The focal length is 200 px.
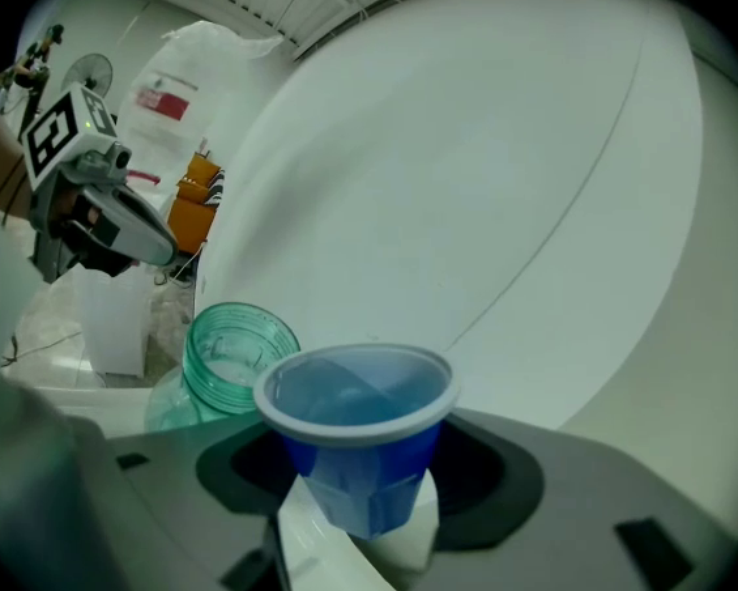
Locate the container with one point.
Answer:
(233, 354)

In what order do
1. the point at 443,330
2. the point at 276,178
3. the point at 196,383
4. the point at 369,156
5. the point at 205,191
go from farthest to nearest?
the point at 205,191
the point at 276,178
the point at 369,156
the point at 443,330
the point at 196,383

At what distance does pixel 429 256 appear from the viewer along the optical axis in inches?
6.45

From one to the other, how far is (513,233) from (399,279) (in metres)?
0.10

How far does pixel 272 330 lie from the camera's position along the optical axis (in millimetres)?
121

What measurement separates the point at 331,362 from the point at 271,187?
21.72 inches

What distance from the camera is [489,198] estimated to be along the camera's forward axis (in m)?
0.14

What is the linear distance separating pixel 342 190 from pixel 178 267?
1712 mm

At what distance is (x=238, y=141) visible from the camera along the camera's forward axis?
1.92 m

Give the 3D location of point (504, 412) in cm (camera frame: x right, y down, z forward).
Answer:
(9.2, 7.6, 10.4)

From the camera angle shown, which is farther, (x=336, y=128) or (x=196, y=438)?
(x=336, y=128)

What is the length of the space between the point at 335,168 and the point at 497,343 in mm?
324

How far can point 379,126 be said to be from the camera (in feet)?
0.81

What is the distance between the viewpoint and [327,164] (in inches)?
12.05

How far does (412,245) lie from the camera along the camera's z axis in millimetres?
176

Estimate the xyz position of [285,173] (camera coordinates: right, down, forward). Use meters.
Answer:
(-0.203, -0.306, 0.424)

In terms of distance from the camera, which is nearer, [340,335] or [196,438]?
[196,438]

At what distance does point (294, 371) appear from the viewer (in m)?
0.09
